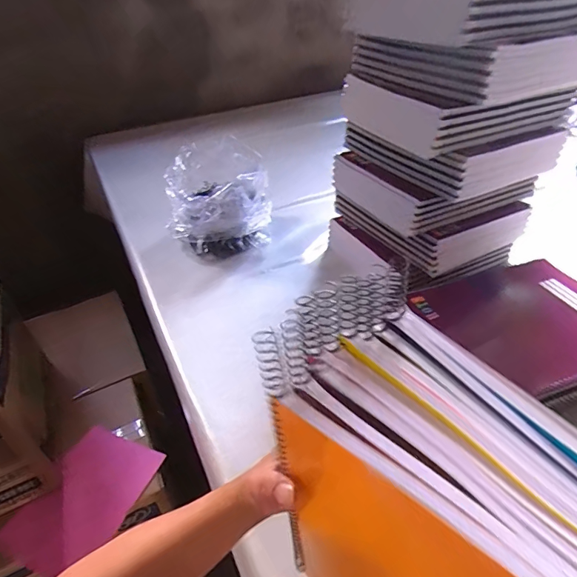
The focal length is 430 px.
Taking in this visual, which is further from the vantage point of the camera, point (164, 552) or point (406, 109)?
point (406, 109)

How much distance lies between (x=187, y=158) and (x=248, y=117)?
67.0 cm

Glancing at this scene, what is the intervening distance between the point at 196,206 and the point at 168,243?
0.14 metres

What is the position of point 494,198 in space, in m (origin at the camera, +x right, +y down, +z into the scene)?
(0.302, -0.133, 0.620)

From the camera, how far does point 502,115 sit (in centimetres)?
52.3

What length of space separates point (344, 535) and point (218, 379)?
388 mm

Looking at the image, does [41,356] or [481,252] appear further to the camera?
[41,356]

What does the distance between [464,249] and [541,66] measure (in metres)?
0.24

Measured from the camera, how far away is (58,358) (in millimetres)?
1158

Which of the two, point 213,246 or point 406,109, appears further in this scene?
point 213,246

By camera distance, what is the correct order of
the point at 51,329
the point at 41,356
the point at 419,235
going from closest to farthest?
the point at 419,235
the point at 41,356
the point at 51,329

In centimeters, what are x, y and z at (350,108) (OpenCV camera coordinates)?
(9.6, -27.7, 65.4)

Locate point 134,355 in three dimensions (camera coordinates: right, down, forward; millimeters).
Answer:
(-439, 189, 1220)

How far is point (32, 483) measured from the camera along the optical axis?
32.89 inches

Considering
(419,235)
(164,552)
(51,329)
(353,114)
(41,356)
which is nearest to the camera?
(164,552)

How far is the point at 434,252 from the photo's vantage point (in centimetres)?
59.2

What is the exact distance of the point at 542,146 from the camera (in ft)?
1.88

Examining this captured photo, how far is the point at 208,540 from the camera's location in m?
0.33

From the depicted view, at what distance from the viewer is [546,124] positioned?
0.59m

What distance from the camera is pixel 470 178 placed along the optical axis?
536 millimetres

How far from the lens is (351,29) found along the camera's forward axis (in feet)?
1.96

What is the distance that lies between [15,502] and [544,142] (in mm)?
1102

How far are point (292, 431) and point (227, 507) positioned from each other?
82 mm
